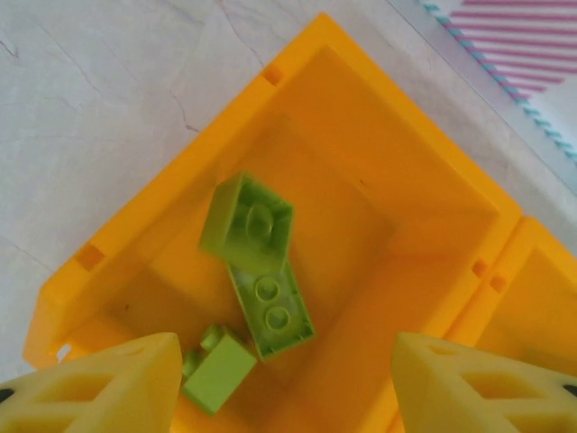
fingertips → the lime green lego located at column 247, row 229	8 cm.
